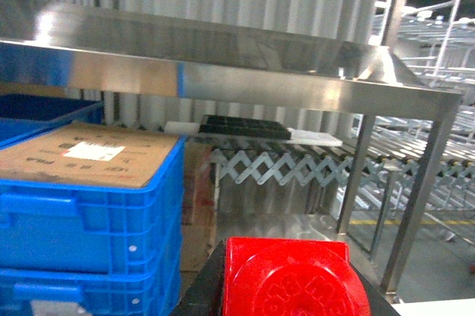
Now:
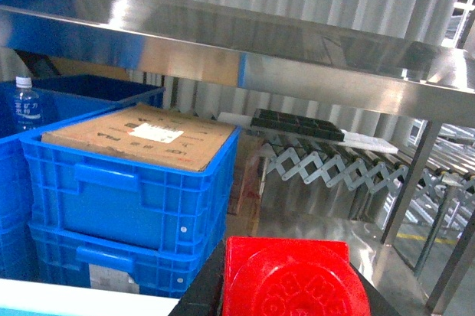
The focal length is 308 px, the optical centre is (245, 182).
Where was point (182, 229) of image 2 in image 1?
[131, 248]
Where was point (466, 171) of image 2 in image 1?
[404, 155]
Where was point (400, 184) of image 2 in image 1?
[347, 175]
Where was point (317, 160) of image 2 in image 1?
[268, 160]
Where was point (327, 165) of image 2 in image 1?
[278, 164]
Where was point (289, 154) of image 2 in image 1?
[240, 157]
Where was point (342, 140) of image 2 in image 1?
[289, 138]
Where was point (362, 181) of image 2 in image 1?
[313, 176]
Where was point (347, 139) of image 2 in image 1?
[294, 137]
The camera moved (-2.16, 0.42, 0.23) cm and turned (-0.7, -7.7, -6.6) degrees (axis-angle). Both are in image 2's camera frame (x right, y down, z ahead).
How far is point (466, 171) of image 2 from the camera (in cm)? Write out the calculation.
Same point in image 1: (404, 155)
Lens distortion: small
Without the rotation = (404, 155) rotated by (0.7, 7.7, 6.6) degrees = (463, 171)
Shift in x = 463 - 466 = -3 px, too small to triangulate
Depth by eye ~ 155.5 cm
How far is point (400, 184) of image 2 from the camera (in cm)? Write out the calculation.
Same point in image 1: (347, 175)
Lens distortion: small
Without the rotation = (347, 175) rotated by (0.7, 7.7, 6.6) degrees = (396, 186)
Shift in x = 396 - 400 = -4 px, too small to triangulate
Depth by eye ~ 147.0 cm
